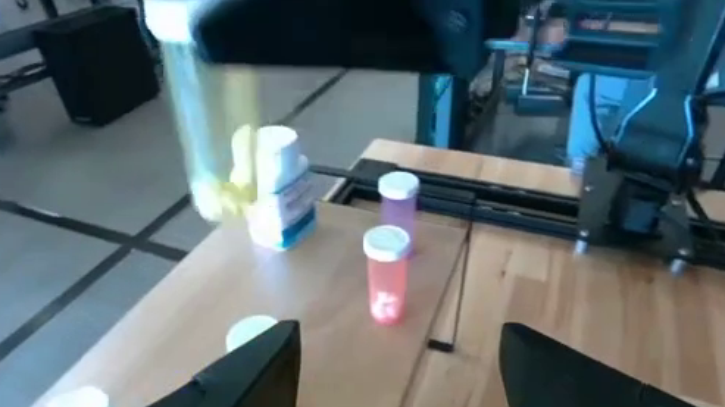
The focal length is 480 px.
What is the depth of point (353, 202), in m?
0.68
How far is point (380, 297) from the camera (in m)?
0.30
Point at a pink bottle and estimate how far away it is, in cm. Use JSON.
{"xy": [387, 243], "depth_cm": 27.5}
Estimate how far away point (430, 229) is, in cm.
37.9
